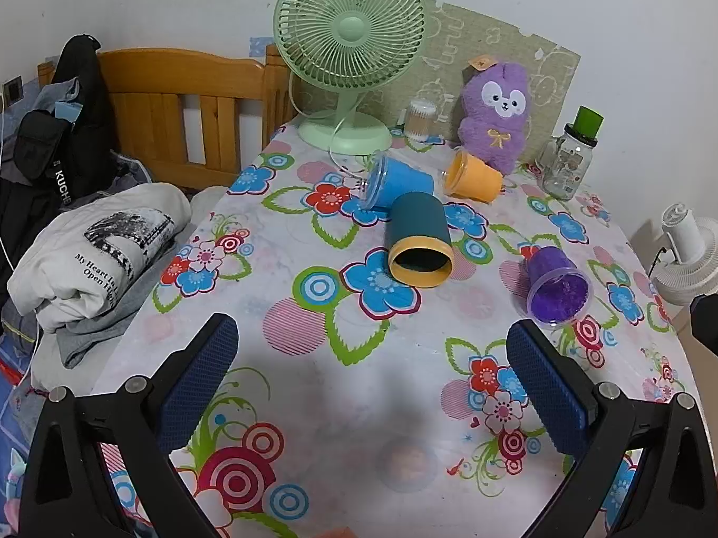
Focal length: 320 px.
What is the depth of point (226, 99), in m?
0.63
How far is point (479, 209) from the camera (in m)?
0.48
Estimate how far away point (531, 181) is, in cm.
60.2
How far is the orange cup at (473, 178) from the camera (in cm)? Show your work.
Actual span ≈ 6.2 cm
Edge pixels: (462, 197), (483, 162)
Span in the image = √((483 − 462)² + (197 − 162)²) = 41 px
Depth = focal length × actual span ÷ span in the image = 320 × 6.2 ÷ 41 = 48.4 cm
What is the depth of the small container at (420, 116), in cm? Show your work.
Actual span ≈ 8.6 cm
Edge pixels: (415, 140), (425, 99)
Span in the image = √((425 − 415)² + (140 − 99)²) = 42 px
Depth = focal length × actual span ÷ span in the image = 320 × 8.6 ÷ 42 = 65.5 cm
